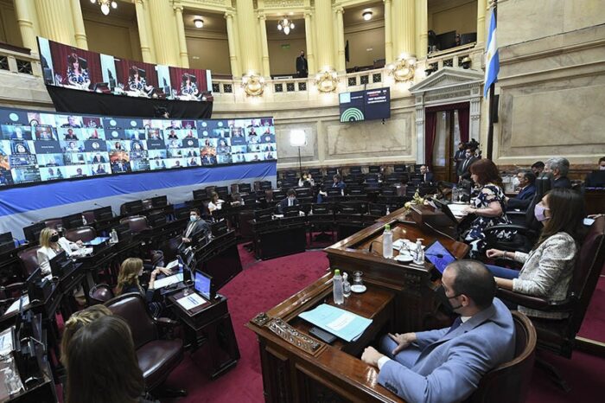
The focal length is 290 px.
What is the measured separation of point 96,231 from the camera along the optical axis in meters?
6.66

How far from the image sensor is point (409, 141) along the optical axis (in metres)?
13.2

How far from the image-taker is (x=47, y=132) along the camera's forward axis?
25.0 ft

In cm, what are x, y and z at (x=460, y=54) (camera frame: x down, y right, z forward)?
(-576, 616, 1118)

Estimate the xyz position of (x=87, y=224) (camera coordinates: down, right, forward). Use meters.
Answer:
(0.58, -5.41, 7.21)

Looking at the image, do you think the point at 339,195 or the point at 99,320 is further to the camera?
the point at 339,195

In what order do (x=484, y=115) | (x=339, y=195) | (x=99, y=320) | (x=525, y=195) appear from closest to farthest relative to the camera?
(x=99, y=320), (x=525, y=195), (x=339, y=195), (x=484, y=115)

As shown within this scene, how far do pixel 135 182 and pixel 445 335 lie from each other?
10.3m

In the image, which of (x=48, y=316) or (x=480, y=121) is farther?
(x=480, y=121)

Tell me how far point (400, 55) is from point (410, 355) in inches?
539

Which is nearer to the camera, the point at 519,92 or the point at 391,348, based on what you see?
the point at 391,348

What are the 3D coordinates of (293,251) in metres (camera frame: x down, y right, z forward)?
(1.14, -0.21, 6.55)

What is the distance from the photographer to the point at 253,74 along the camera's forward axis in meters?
14.0

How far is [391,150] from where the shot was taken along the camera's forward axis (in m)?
13.6

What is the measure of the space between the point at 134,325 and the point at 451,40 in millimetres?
15684

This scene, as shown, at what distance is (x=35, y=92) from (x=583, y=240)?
12.6 metres

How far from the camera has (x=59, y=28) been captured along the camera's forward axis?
9.52m

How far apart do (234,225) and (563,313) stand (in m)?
7.05

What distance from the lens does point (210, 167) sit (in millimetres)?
11672

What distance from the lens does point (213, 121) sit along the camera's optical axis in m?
11.7

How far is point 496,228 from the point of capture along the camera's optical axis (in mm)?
3682

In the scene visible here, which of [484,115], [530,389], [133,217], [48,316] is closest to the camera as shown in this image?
[530,389]

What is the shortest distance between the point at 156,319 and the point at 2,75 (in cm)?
966
